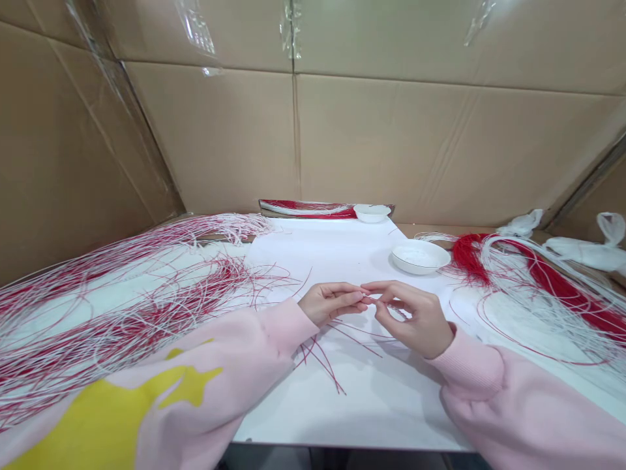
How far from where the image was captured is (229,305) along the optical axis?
13.17 inches

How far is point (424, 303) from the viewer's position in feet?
0.66

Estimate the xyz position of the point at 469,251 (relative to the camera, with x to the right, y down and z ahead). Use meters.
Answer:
(0.379, 0.054, 0.455)

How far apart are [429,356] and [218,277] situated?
347 mm

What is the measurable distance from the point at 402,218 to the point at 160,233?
0.66 metres

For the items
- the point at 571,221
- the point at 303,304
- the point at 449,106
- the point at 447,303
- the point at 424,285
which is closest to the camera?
the point at 303,304

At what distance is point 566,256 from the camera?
0.43 m

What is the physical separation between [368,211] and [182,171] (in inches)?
21.54

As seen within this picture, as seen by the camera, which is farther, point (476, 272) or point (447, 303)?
point (476, 272)

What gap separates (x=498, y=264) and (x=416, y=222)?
27.4 cm

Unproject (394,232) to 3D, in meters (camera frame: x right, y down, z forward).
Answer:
(0.235, -0.008, 0.564)

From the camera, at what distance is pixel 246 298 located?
1.130 feet

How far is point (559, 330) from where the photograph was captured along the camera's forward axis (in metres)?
0.26

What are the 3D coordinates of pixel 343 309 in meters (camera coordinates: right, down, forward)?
(0.042, 0.131, 0.270)

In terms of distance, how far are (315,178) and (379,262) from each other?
344 mm

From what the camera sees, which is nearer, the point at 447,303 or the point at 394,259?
the point at 447,303

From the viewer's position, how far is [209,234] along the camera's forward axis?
53.5 cm

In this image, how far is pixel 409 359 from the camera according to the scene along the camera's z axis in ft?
0.80

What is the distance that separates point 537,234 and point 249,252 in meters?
0.90

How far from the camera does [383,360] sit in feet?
0.80

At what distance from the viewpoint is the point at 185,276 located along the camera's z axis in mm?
403

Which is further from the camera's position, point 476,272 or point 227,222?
point 227,222

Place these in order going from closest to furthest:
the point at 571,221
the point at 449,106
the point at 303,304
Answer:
the point at 303,304 → the point at 449,106 → the point at 571,221
